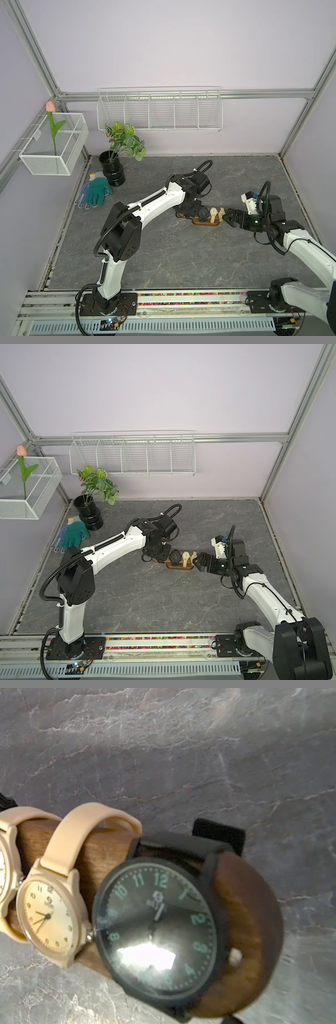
Find the distance between the dark-dial watch at 154,923 and the camera.
Answer:
Approximately 98 millimeters
between point 39,856 and point 149,1019 which is further from camera
Answer:
Point 149,1019
Depth ordering question: point 85,913 in front of point 158,1015 relative to the camera? Answer yes or no.
Answer:
Yes
What's the camera's distance to point 319,800?
Answer:
Approximately 173 millimeters
Estimate the real-world distance between point 158,1015 and the dark-dial watch at 154,923.
Answer:
Approximately 109 millimeters
Tell me the distance from the viewpoint to point 319,751.
Answer:
Approximately 175 millimeters
